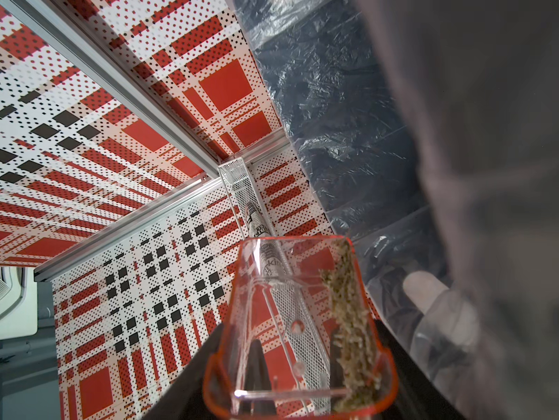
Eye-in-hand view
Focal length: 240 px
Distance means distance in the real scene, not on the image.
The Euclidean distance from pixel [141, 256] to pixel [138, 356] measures 7.9 inches.
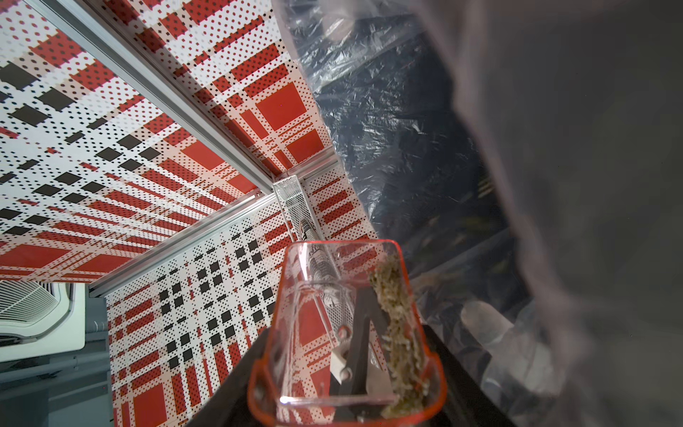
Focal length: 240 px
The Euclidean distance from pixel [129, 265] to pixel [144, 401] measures 11.0 inches.
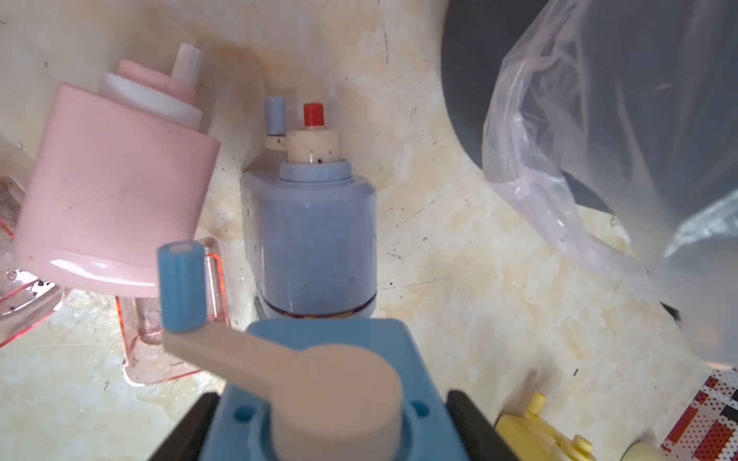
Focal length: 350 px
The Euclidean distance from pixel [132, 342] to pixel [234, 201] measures 3.8 inches.
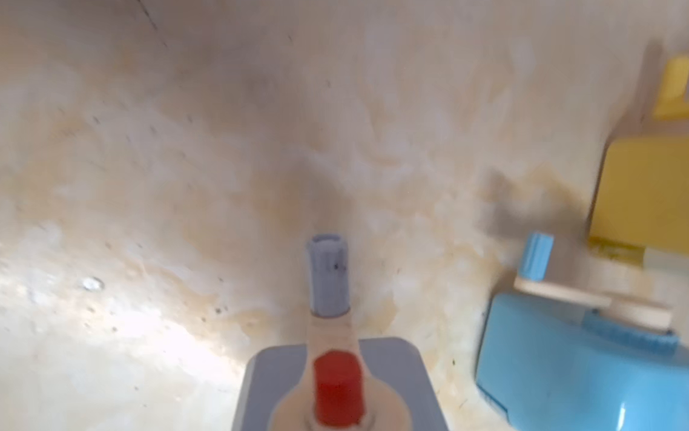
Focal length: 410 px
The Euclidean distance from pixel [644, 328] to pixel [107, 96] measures 8.7 inches.
